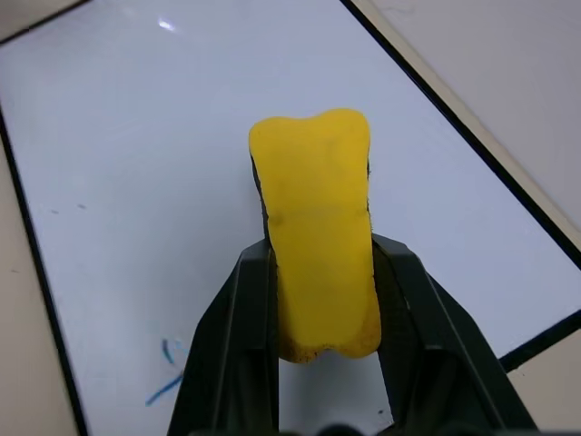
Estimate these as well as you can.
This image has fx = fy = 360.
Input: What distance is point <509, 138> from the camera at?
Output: 169 millimetres
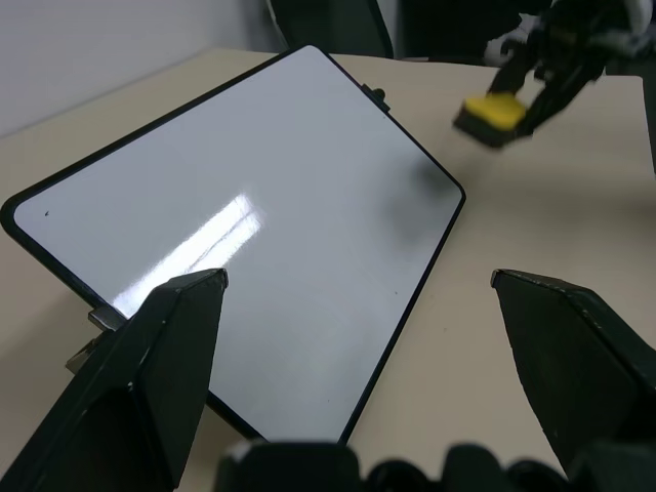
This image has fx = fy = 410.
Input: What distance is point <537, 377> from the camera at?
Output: 82 millimetres
